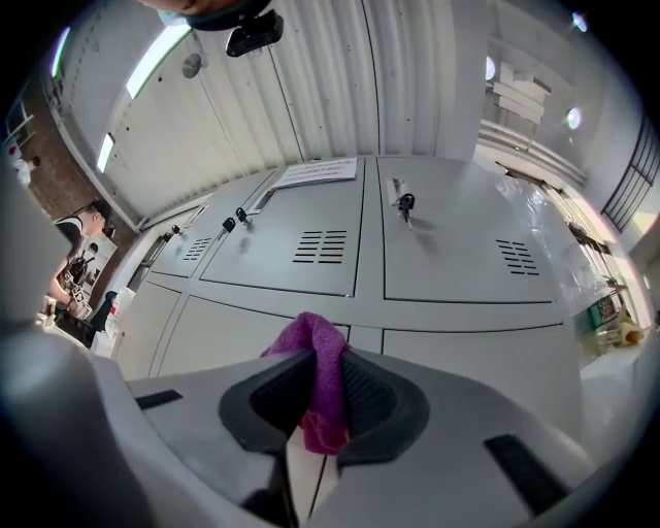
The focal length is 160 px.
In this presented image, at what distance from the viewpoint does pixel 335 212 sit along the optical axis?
0.246 m

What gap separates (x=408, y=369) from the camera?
69mm

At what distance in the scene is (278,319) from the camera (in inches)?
6.15

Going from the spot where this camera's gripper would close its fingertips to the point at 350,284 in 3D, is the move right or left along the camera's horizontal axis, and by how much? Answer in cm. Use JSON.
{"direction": "right", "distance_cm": 2.9}

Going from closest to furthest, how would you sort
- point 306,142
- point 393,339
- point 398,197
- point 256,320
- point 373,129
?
point 393,339
point 256,320
point 398,197
point 373,129
point 306,142

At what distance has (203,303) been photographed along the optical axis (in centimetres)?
18.7

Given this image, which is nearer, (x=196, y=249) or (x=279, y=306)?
(x=279, y=306)

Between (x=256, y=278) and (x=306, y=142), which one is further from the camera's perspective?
(x=306, y=142)

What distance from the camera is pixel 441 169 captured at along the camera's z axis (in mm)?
295

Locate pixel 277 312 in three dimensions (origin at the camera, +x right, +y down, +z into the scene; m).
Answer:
(-0.056, 0.049, 0.161)

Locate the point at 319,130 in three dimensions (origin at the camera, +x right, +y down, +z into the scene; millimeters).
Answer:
(-94, -1189, 1094)

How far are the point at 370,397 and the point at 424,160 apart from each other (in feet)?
1.663

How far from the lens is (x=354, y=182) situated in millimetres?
301

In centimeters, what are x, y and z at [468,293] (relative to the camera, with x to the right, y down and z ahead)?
(14.5, 2.7, 13.1)

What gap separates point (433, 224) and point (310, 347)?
0.220 meters

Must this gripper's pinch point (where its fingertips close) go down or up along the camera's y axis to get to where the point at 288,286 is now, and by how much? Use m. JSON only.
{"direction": "up", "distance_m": 0.031}

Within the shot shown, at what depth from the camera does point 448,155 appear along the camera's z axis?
879mm

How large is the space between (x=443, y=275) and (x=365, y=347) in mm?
114

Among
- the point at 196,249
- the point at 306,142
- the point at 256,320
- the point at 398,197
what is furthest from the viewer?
the point at 306,142

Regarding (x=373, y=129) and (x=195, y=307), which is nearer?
(x=195, y=307)

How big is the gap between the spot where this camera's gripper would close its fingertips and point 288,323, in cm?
5.8

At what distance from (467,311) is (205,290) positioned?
33.6 cm

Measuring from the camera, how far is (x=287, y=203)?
0.973 feet

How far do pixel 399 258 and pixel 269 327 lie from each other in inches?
6.45

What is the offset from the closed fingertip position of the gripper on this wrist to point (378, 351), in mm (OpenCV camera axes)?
(49, 19, 15)

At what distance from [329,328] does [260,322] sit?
9.2 cm

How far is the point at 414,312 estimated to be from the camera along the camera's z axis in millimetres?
134
